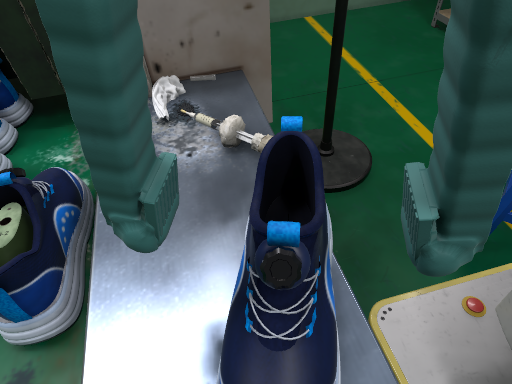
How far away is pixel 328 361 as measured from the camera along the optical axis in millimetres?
208

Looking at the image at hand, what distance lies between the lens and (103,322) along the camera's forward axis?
287 millimetres

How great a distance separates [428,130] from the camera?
5.353ft

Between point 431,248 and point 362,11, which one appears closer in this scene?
point 431,248

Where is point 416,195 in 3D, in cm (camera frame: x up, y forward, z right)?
(-0.2, 16.3, 7.5)

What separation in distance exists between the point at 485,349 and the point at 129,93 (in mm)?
830

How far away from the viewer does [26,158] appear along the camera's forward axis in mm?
506

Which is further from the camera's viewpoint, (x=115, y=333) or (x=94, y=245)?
(x=94, y=245)

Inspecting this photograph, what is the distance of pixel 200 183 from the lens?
39.4 centimetres

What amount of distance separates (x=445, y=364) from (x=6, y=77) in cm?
93.4

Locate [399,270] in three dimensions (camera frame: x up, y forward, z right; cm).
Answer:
(-25.5, 113.9, 46.7)

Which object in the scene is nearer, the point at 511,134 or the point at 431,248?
the point at 511,134

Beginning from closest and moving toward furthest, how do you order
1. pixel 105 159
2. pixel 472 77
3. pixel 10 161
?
1. pixel 472 77
2. pixel 105 159
3. pixel 10 161

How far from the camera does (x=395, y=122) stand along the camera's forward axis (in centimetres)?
168.9

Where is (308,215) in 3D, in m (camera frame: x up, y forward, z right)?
(-0.021, 0.308, 0.046)

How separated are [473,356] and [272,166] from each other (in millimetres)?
671

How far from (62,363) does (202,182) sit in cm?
21.3

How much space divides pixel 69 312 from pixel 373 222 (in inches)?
44.60

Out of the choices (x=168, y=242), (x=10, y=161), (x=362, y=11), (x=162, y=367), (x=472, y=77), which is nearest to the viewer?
(x=472, y=77)

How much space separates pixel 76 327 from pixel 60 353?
0.024 meters

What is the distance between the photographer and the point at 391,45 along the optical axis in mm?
2257

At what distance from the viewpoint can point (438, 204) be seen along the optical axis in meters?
0.155

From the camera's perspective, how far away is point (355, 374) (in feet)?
0.820
